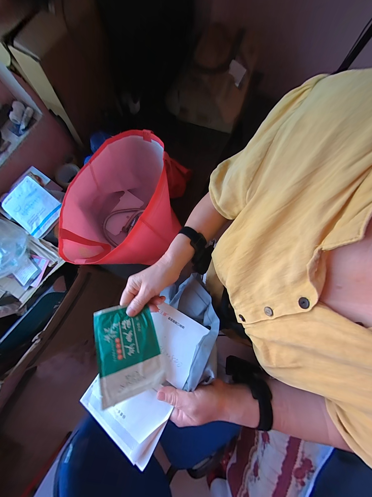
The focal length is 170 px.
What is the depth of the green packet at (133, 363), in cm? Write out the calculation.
Edges: (118, 305), (118, 403)
Physical span ≈ 16.6 cm
Span in the image = 403 - 305 = 98 px
Distance from the camera = focal length × physical span / span in the image = 170 × 16.6 / 98 = 28.8 cm
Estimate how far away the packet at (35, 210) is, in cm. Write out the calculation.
Edges: (11, 190), (53, 227)
Physical span ≈ 16.2 cm
Span in the image = √((53 - 11)² + (227 - 190)²) = 56 px
Distance from the camera = focal length × physical span / span in the image = 170 × 16.2 / 56 = 49.2 cm
